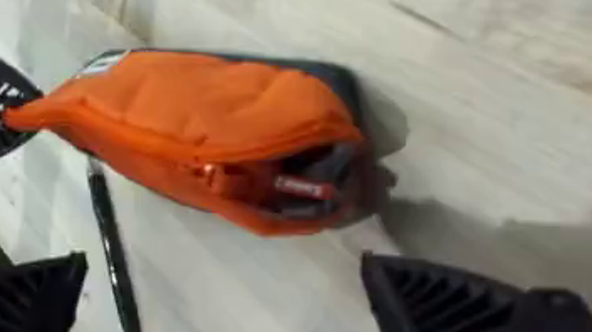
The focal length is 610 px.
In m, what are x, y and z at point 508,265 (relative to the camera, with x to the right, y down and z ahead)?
(0.087, 0.042, 0.265)

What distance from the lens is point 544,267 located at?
25.6cm

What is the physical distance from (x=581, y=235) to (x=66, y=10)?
39.1cm

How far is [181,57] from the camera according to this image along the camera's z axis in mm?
314

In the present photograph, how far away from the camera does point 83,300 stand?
49.8cm

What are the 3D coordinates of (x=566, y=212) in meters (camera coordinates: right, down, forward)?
(0.102, 0.018, 0.249)

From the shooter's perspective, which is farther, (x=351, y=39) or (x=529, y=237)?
(x=351, y=39)

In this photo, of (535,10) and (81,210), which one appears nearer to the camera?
(535,10)

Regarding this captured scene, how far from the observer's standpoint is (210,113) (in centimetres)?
26.3

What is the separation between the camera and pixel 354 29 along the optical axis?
303 millimetres

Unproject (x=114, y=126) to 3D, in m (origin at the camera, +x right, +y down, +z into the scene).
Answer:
(-0.083, -0.018, 0.275)

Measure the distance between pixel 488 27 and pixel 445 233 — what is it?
3.48 inches

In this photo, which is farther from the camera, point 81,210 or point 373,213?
point 81,210

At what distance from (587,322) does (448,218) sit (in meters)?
0.145

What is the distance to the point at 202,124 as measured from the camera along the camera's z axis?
259 mm

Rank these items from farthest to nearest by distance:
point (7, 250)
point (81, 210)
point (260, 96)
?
point (7, 250), point (81, 210), point (260, 96)

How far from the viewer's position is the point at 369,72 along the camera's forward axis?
30.0cm

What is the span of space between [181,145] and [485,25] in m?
0.132

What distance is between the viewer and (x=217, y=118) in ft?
0.855

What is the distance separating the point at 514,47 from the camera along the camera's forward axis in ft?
0.843

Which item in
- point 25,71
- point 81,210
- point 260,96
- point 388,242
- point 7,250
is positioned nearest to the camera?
point 260,96

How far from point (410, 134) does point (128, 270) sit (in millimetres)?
257

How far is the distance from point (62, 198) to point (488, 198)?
1.199 feet
